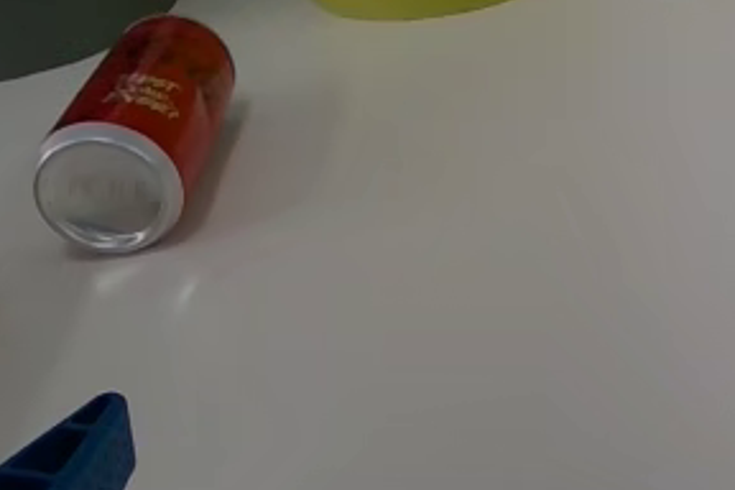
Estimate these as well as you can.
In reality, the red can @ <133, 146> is 50 millimetres wide.
